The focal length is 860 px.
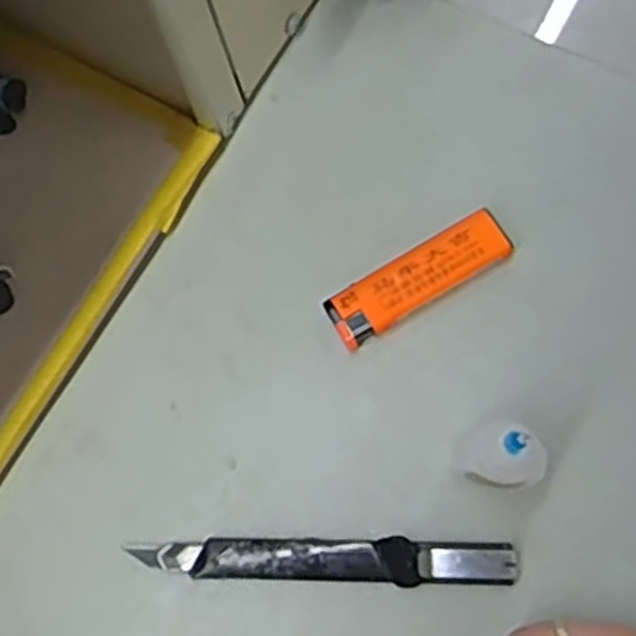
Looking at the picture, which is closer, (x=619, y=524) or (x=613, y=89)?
(x=619, y=524)

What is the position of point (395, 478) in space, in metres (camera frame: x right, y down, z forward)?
(0.031, 0.063, 0.346)

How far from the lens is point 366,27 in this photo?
0.402 metres

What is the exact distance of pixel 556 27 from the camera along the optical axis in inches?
15.23

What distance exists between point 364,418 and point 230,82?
0.155 metres

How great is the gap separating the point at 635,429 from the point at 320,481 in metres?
0.124

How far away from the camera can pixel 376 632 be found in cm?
33.5

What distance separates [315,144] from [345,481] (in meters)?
0.149

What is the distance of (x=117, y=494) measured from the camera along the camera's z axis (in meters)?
0.354

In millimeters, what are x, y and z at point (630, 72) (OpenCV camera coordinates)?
(141, -111, 382)

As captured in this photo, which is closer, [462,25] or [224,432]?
[224,432]

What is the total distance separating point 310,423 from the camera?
35.6 centimetres

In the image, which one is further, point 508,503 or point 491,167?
point 491,167

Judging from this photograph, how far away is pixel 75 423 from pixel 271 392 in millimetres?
83

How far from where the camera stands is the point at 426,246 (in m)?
0.357

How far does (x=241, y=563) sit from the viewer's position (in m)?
0.335

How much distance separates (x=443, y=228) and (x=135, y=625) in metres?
0.200

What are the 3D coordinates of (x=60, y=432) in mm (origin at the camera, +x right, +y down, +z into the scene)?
(-108, 47, 364)

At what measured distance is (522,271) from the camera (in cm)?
36.0

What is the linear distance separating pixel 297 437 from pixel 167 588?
76 mm

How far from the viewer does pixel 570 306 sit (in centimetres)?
35.3
